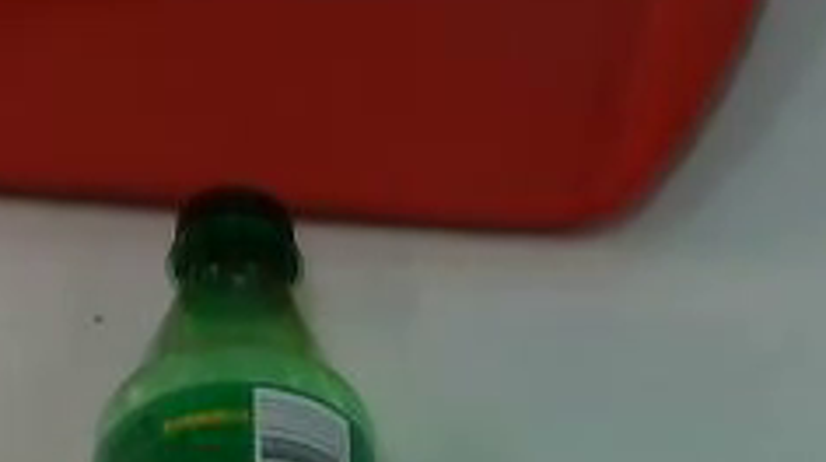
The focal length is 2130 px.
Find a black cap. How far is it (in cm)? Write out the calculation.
Pixel: (229, 225)
Edges: (176, 236), (292, 236)
Apparent size = 292 - 176 = 116 px
Actual size ≈ 2.8 cm
Depth = focal length · actual size / apparent size = 2130 · 2.8 / 116 = 51.4 cm
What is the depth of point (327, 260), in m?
0.571
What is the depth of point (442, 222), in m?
0.575
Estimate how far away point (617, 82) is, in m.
0.610
